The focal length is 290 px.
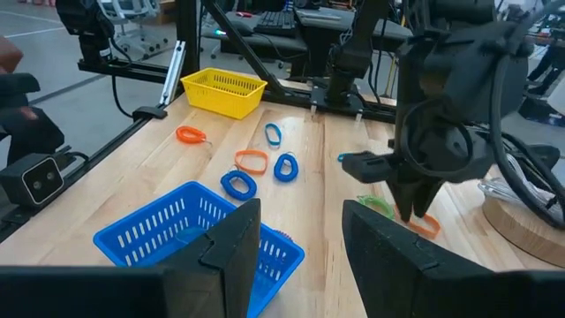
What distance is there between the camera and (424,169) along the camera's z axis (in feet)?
0.99

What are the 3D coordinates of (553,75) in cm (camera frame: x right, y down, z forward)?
(342.5, -105.8, 355.0)

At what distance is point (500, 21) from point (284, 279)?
0.27 metres

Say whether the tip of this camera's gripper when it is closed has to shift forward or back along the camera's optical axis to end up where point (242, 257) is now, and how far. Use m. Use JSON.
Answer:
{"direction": "back", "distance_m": 0.036}

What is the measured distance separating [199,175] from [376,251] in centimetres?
37.6

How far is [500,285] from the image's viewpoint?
0.132ft

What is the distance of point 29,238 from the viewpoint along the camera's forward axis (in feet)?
0.98

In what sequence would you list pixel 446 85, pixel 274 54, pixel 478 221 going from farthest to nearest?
pixel 274 54 → pixel 478 221 → pixel 446 85

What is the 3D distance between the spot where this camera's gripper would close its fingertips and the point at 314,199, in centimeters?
30.8

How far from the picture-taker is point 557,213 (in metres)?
0.37

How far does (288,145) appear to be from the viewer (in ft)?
1.74

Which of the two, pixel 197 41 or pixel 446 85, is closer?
pixel 446 85

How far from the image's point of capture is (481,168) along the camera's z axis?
280mm

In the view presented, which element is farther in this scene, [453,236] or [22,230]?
[453,236]

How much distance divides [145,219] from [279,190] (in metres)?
0.19

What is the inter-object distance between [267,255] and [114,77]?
68.7 centimetres

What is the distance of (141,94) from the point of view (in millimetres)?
2493

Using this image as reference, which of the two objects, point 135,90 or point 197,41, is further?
point 135,90

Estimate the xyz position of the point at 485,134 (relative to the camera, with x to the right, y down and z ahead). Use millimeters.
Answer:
(201, -25, 277)

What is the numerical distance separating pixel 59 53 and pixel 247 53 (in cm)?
361.0

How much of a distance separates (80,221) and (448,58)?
41.2 centimetres

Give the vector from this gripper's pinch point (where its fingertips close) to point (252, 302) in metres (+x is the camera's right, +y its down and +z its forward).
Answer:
(-0.037, 0.116, 0.160)

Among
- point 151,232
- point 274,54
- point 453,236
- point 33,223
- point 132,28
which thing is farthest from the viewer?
point 132,28

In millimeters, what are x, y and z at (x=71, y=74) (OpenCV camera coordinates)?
(-2028, -831, 2752)

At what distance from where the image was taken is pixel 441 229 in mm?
394

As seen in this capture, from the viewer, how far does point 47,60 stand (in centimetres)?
294.7

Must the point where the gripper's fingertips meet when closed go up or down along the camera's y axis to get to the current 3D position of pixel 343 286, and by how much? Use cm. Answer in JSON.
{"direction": "down", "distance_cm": 11.5}
